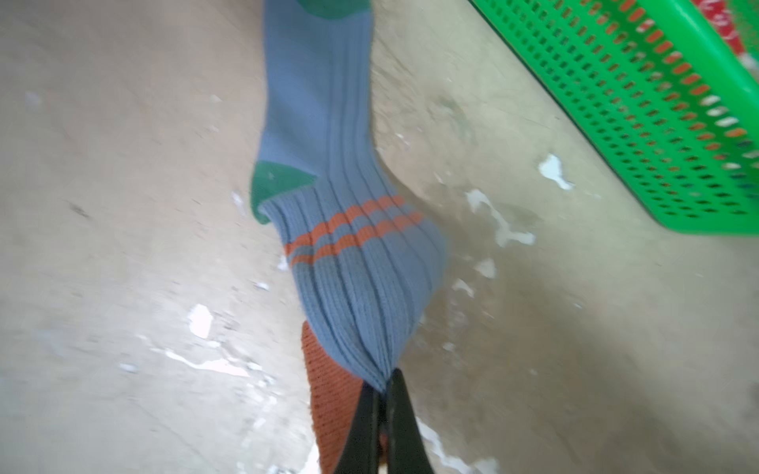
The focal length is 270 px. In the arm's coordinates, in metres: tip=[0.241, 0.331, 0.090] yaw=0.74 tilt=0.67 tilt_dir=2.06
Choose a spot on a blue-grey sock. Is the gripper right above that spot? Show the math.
Blue-grey sock: pixel (328, 123)
Going straight down, the gripper lands at: (355, 343)
Offset right in the image ≈ -0.023 m
Offset up in the image ≈ 0.137 m
Image right, in the arm's axes = (cos(yaw), sin(yaw)) = (cos(0.74), sin(0.74)) = (0.738, 0.674)
Image up, in the arm's axes = (-sin(yaw), cos(yaw)) = (-0.674, 0.738)
Move = offset right × image right + offset up × image up = -0.023 × (0.738, 0.674) + 0.137 × (-0.674, 0.738) = (-0.109, 0.086) m
New position = tip + move = (0.241, 0.331) + (-0.109, 0.086) = (0.132, 0.417) m
Length of the move = √((-0.109)² + 0.086²) = 0.139 m
Lined up (within 0.02 m)? 0.139 ≥ 0.02, so no
